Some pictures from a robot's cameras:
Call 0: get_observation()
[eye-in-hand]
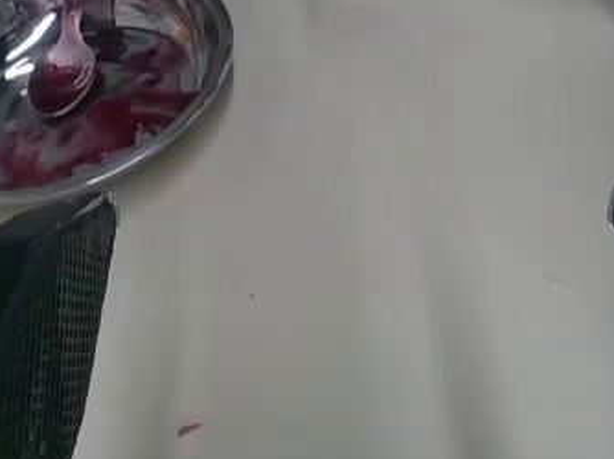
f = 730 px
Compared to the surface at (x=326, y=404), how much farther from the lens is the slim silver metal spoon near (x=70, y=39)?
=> about 103 millimeters
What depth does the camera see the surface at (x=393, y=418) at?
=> about 199 millimeters
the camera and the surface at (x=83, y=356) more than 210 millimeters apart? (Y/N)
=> N
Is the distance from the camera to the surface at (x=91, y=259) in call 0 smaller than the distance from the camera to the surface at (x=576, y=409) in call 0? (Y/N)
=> Y
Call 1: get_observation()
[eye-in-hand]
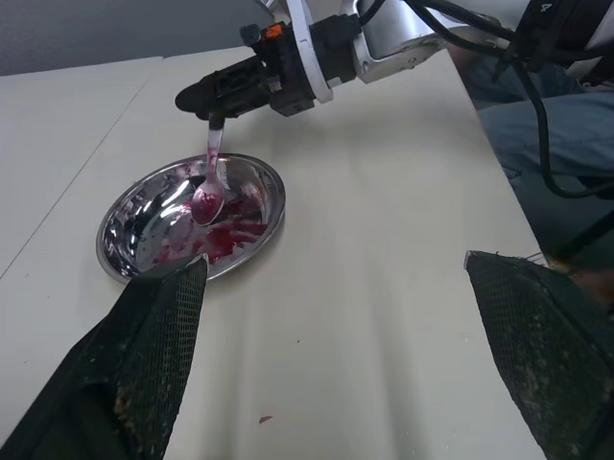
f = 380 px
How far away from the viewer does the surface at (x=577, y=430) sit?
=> about 62 millimeters
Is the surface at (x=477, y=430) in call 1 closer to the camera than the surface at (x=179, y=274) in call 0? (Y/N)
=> Y
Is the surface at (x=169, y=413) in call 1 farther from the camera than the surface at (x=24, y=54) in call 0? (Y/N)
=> N
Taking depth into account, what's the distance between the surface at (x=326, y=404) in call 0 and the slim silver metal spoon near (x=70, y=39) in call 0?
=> about 198 millimeters
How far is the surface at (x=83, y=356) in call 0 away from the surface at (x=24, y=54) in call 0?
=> about 251 millimeters
